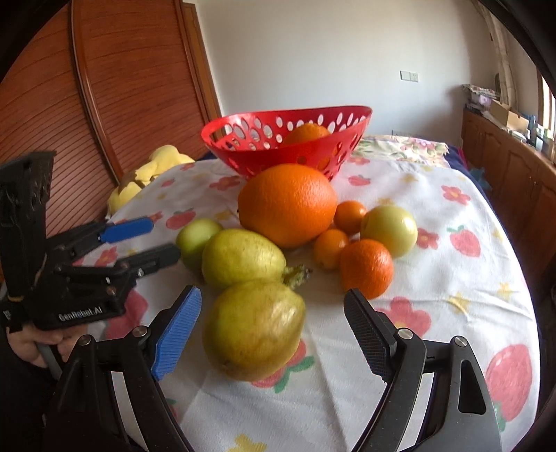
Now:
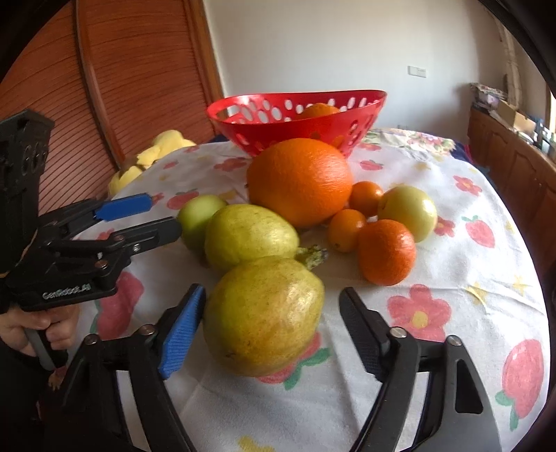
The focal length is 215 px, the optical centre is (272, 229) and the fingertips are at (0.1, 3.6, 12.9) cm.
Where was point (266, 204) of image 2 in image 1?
[255, 229]
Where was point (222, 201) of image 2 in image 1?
[217, 224]
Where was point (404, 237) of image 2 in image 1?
[380, 256]
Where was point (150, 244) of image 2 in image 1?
[152, 268]
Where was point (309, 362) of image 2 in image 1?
[296, 368]
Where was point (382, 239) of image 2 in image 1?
[359, 259]
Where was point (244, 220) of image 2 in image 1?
[235, 246]
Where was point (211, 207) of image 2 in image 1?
[206, 231]
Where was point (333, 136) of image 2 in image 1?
[319, 158]
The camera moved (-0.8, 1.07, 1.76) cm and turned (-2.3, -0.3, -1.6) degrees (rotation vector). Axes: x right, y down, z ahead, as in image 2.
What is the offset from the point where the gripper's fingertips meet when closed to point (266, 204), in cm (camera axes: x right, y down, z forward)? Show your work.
In image 1: (255, 229)
Lens distortion: small
Without the rotation = (255, 229) rotated by (2.3, 0.3, 1.6) degrees = (256, 220)
Shift in y = 220 - 204 = 16 px
Pixels from centre = 220 - 229 = -9 px
Depth = (focal length * move down - pixels from centre * move ahead) / shift = (215 * 1.07 - (-9) * 1.76) / 16 = (230.05 - (-15.84)) / 16 = 245.89 / 16 = 15.4 cm
Right of the camera = (x - centre x) * depth / focal length = (266 - 272) * 15.4 / 215 = -0.4 cm
Down from the camera = (y - centre y) * depth / focal length = (204 - 229) * 15.4 / 215 = -1.8 cm
Offset = (right, down, depth) - fingertips = (-0.4, -1.8, 15.4) - (0.1, 3.6, 12.9) = (-0.5, -5.4, 2.5) cm
Between the fingers? no
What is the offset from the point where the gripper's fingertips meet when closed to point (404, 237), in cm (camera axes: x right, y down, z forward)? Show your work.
In image 1: (380, 256)
Lens distortion: too large to triangulate
Depth: about 11.8 cm
Right of the camera: about 8.4 cm
Down from the camera: about 0.5 cm
Offset = (right, down, depth) - fingertips = (8.4, 0.5, 11.8) - (0.1, 3.6, 12.9) = (8.3, -3.1, -1.1) cm
Between the fingers? no
